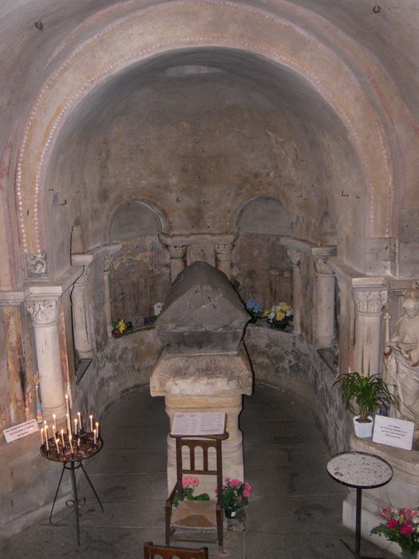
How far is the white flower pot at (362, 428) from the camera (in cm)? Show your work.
Edges: (359, 415), (359, 438)
True span ≈ 25.4 cm
Apparent span = 438 - 415 = 23 px
Focal length ≈ 570 px
Depth = focal length × true span / apparent span = 570 × 25.4 / 23 = 629.5 cm
